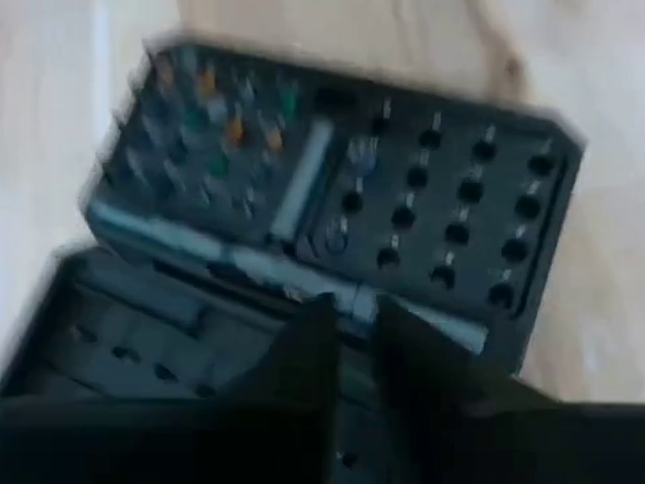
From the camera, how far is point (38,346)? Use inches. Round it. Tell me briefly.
The estimated depth of point (38,346) from the camera is 6 inches.
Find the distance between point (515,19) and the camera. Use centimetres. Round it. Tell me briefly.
The depth of point (515,19) is 18 centimetres.
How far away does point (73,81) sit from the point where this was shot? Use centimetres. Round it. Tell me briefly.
Seen from the camera, point (73,81) lies at a depth of 20 centimetres.
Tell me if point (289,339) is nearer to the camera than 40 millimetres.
No.
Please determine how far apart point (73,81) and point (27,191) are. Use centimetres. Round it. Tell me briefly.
A string stretched from point (73,81) to point (27,191) would measure 6 centimetres.
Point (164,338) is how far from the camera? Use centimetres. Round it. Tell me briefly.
From the lens, point (164,338) is about 15 centimetres away.
